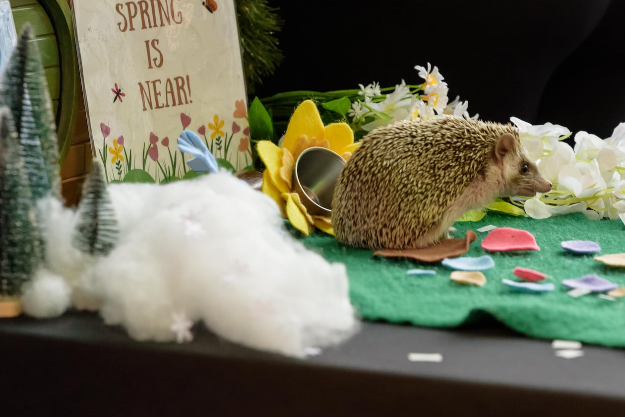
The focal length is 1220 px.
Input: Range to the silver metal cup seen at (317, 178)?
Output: 97.1 centimetres
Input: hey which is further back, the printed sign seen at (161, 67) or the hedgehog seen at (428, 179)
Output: The printed sign
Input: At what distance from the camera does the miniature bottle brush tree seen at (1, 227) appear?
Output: 70.1 centimetres
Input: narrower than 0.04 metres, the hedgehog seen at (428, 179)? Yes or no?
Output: No
